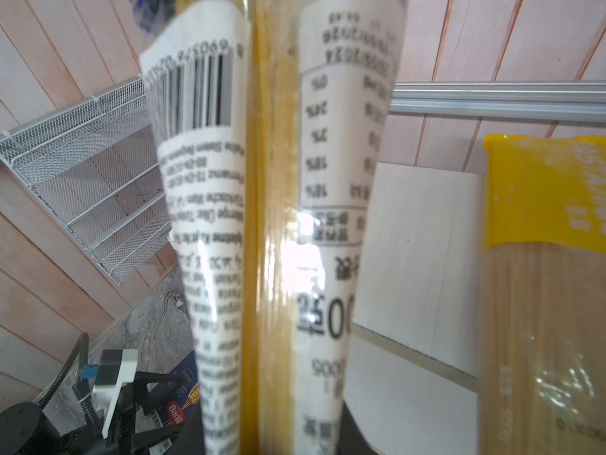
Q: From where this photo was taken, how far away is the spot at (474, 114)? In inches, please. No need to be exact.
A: 14 in
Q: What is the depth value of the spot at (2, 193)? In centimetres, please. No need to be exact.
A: 38 cm
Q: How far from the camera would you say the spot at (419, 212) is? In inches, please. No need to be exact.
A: 10 in
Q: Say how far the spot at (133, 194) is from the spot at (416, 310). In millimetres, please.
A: 642 mm
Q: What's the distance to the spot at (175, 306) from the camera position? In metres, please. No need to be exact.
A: 0.62 m
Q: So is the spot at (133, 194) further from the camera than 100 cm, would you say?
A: Nope
